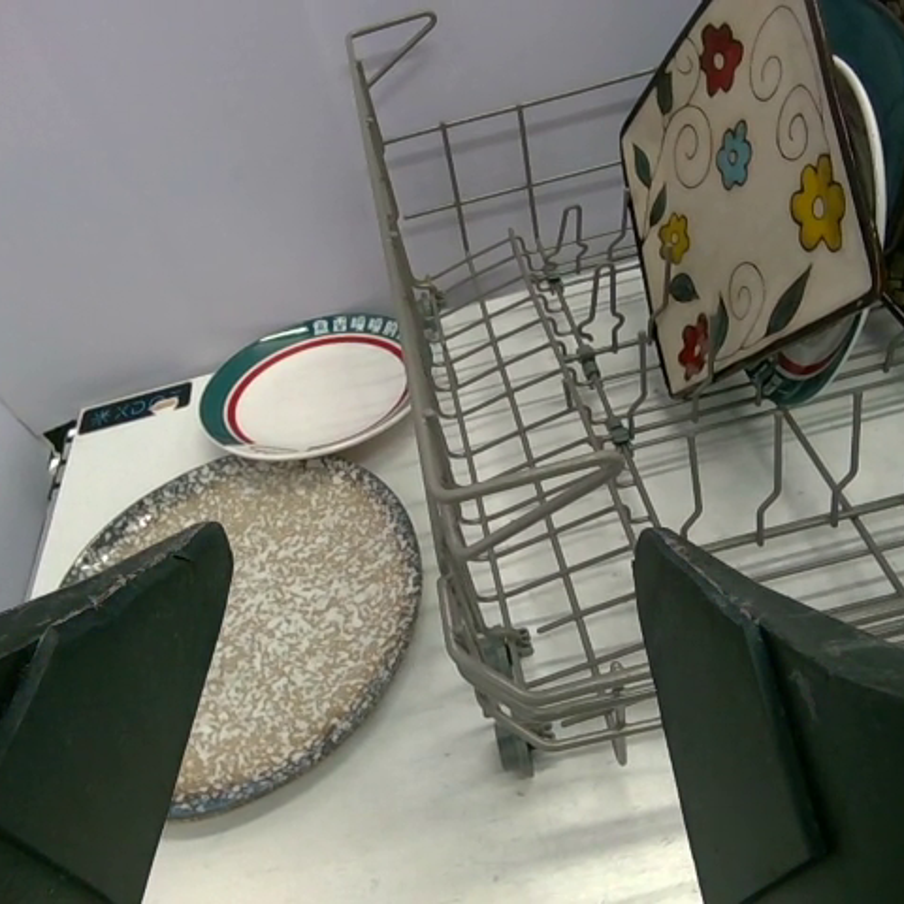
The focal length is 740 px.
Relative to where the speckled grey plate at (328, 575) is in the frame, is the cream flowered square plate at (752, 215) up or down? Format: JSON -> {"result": "up"}
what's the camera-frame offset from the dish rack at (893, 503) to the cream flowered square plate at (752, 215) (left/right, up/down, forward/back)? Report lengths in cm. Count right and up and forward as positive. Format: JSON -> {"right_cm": -9.9, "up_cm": 16.5, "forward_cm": -3.1}
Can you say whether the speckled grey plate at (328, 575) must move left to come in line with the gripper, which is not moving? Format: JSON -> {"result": false}
